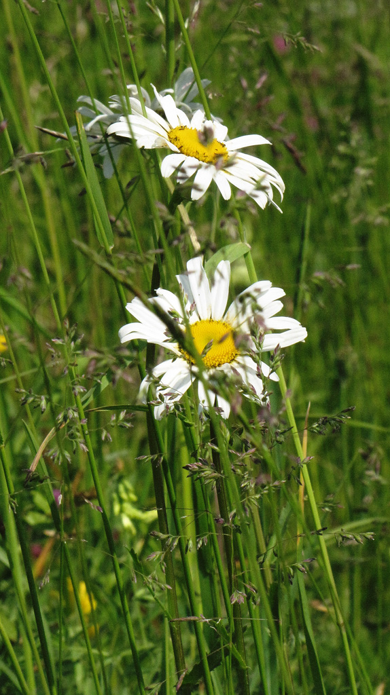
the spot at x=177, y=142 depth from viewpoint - 25.4 centimetres
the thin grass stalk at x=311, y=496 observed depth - 25.1 centimetres
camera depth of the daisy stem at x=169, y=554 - 25.0 centimetres
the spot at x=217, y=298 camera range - 25.6 centimetres
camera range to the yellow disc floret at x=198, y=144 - 25.5 centimetres
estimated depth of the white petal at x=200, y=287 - 25.0 centimetres
